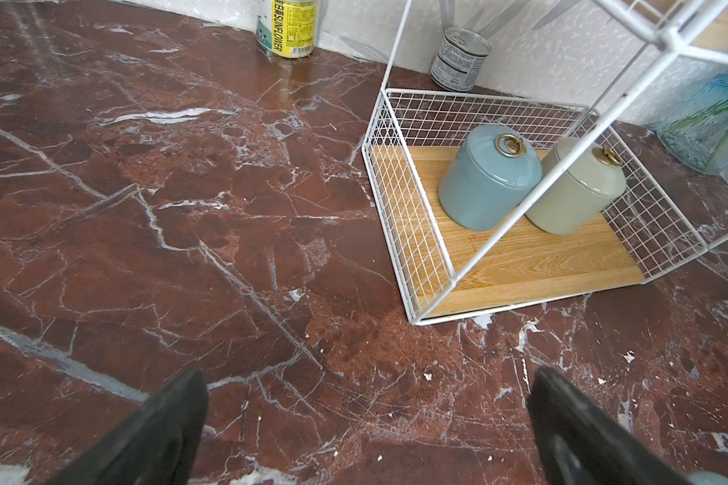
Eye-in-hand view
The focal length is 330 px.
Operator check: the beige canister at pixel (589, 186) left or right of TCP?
Right.
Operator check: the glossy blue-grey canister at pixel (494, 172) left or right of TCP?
Right.
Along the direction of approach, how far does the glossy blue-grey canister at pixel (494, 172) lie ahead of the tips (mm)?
204 millimeters.
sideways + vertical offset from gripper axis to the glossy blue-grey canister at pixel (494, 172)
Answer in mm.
Right 112 millimeters and down 23 millimeters.
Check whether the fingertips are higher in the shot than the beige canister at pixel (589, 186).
No.
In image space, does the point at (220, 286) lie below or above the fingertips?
Above.
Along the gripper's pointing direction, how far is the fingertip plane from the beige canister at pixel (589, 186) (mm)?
220 millimeters.
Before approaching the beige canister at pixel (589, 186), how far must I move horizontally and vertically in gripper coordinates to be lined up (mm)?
Right 211 millimeters and down 43 millimeters.
